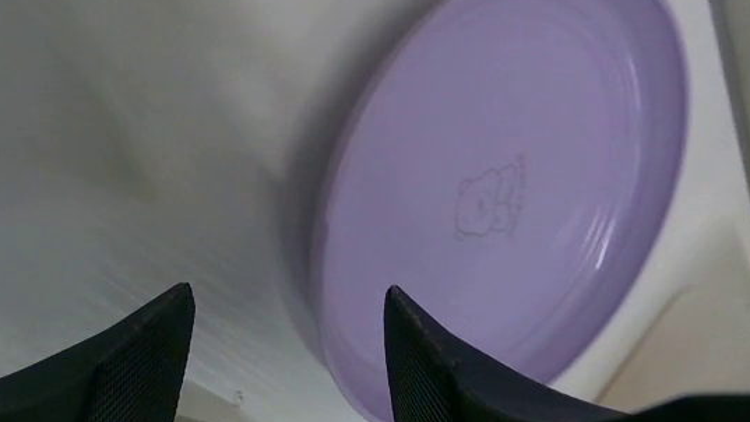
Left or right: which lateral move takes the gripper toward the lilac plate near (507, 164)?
right
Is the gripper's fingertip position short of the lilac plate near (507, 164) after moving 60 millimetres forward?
Yes
